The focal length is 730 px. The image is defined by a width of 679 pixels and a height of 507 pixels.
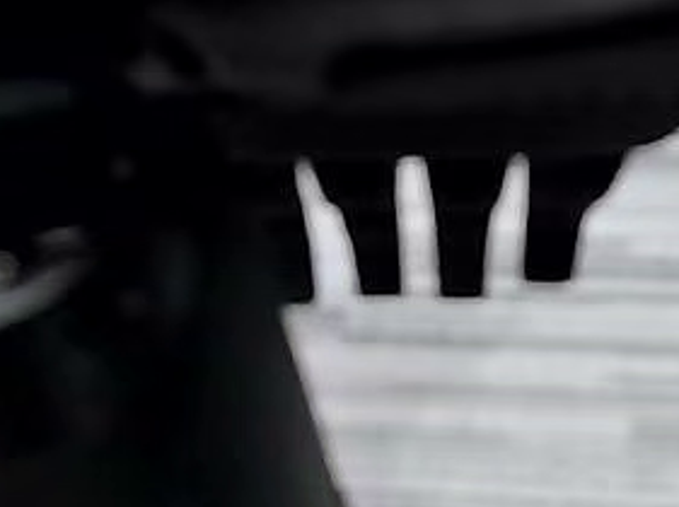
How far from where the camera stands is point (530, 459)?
24.87 inches

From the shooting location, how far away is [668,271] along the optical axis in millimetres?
688

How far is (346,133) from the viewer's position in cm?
7.4

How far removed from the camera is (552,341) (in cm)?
68.1

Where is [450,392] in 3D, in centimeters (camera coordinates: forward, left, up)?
(68.1, -10.6, -13.3)

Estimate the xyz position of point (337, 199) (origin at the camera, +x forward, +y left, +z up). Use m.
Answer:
(0.117, 0.000, 0.009)

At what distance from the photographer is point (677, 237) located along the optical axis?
2.303ft

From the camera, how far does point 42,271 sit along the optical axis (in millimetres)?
74

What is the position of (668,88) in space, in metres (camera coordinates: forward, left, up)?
(0.061, -0.029, 0.015)

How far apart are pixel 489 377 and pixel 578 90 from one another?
643 mm

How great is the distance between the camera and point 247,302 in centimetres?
8.7

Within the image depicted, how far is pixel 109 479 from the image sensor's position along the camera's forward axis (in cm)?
7.7

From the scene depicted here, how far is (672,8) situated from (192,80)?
0.039 m

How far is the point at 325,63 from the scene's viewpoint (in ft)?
0.198
